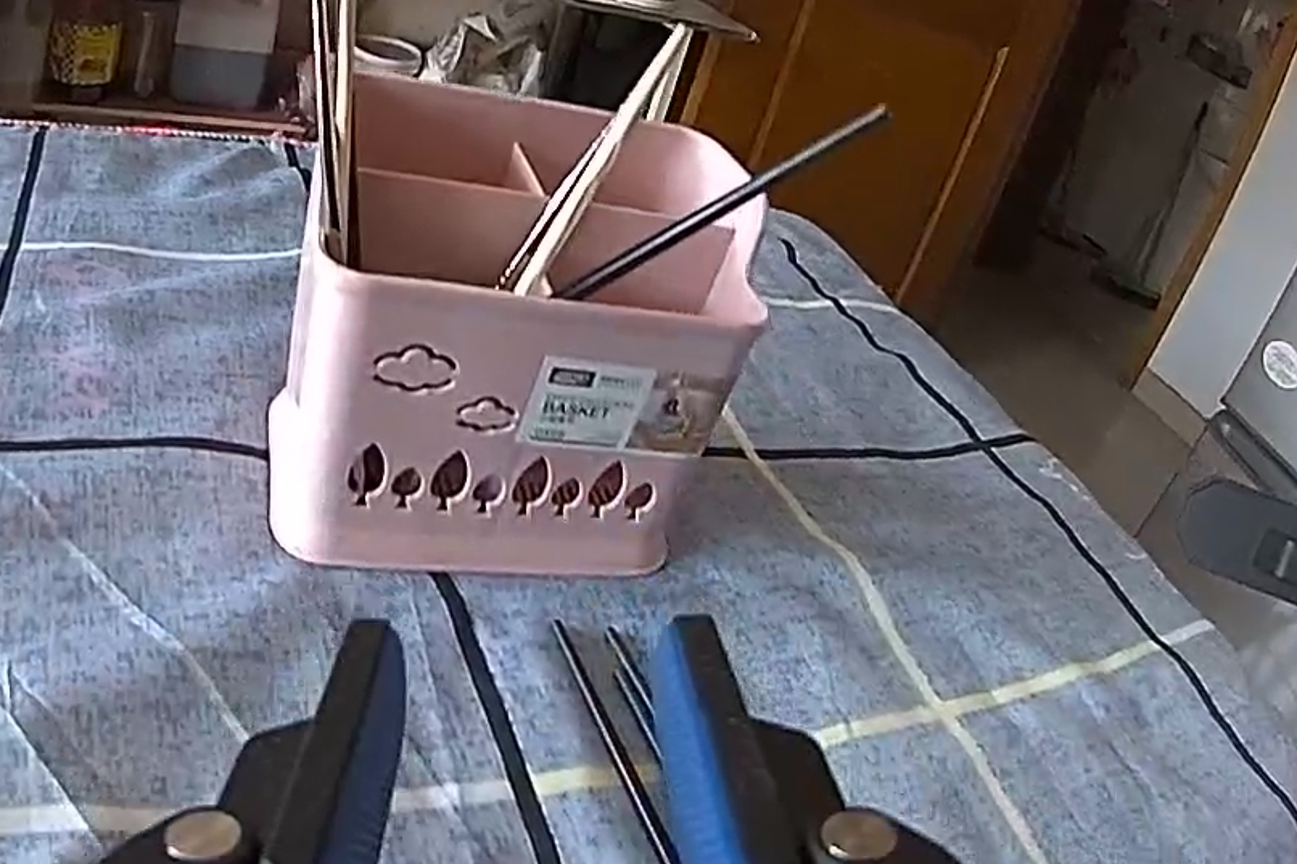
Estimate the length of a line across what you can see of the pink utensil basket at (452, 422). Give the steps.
Actual size: about 14.4 cm
Opposite edges: (295, 307), (732, 387)
Apparent size = sqrt((732 - 295)^2 + (387 - 307)^2) = 444 px
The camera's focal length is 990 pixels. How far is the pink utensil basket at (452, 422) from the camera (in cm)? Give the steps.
Depth = focal length * actual size / apparent size = 990 * 14.4 / 444 = 32.1 cm
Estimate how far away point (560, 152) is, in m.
0.36
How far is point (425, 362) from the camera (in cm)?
29.5
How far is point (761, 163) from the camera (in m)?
1.67
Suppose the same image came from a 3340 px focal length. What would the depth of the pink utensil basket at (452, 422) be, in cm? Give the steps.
Depth = focal length * actual size / apparent size = 3340 * 14.4 / 444 = 108.3 cm
